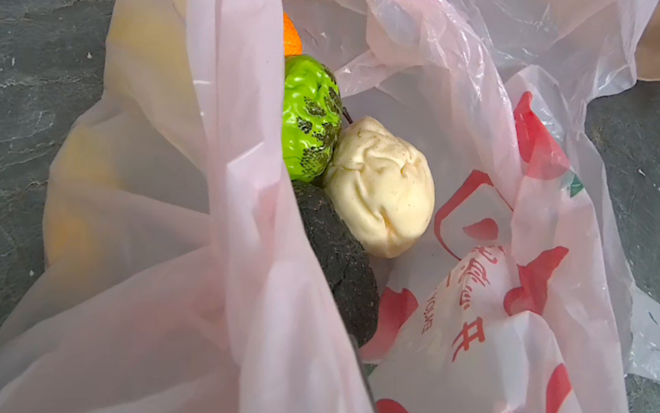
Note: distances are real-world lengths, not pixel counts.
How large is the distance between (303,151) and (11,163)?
148mm

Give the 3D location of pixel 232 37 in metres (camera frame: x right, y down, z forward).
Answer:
(-0.022, -0.036, 0.100)

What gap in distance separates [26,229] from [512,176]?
0.23 m

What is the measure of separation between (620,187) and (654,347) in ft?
0.49

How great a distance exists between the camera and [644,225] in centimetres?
44.7

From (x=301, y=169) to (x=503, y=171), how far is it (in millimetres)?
101

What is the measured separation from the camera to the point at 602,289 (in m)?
0.18

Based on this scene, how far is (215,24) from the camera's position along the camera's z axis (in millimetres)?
100

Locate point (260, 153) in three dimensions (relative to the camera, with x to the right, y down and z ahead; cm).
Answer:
(-1.4, -1.1, 9.4)

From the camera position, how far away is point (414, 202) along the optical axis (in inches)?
9.42

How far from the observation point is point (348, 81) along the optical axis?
26.8 cm

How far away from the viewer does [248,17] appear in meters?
0.10

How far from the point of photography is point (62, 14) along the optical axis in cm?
27.7

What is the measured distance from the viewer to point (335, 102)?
0.825 ft

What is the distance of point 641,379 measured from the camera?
0.36 m

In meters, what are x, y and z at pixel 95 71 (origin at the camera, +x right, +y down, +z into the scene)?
(-0.144, -0.078, 0.271)

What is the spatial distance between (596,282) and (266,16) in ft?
0.50
